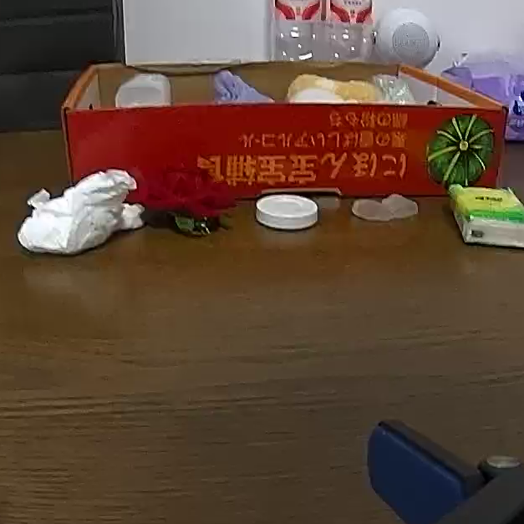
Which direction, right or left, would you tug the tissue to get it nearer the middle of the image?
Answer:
right
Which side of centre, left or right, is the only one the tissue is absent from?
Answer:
right
